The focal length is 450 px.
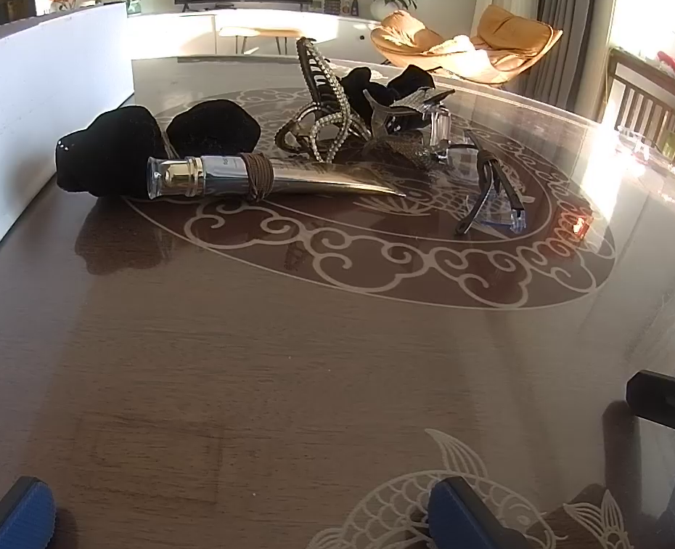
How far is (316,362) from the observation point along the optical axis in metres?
0.148

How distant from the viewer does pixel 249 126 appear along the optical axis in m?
0.242

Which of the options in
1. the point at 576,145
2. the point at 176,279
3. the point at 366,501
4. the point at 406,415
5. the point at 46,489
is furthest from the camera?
the point at 576,145

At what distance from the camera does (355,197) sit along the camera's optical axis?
0.810 ft

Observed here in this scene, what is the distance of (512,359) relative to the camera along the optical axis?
6.53 inches

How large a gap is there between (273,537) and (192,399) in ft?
0.167

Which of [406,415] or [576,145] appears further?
[576,145]

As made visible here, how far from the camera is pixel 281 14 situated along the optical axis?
8.026 ft

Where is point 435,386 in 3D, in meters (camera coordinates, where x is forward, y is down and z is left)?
(0.149, 0.037, -0.035)

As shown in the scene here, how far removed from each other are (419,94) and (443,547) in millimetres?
248

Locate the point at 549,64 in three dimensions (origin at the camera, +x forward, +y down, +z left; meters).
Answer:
(2.300, -1.306, -1.340)

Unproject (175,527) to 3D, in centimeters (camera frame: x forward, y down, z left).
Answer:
(9.5, 6.4, 4.0)

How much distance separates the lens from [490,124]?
1.434 feet

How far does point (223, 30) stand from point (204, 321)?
2.794 metres

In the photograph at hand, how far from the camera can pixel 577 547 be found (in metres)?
0.107

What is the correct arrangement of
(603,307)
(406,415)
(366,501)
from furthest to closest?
(603,307) → (406,415) → (366,501)

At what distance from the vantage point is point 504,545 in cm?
7.6

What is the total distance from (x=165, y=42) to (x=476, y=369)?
2995mm

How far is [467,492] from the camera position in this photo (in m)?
0.099

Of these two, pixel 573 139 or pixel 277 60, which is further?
pixel 277 60

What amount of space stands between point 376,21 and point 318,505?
119.00 inches

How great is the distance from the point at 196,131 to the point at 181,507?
0.628ft
